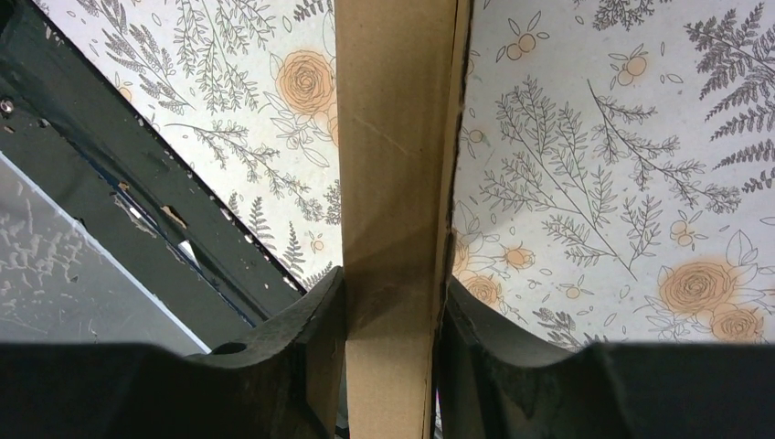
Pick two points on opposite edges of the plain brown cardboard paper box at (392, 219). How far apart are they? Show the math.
Real span ≈ 3.2 cm
Endpoints: (343, 219), (450, 219)
Span in the image = 450 - 343 = 107 px
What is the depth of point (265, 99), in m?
0.263
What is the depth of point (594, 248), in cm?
26.4
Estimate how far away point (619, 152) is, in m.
0.236
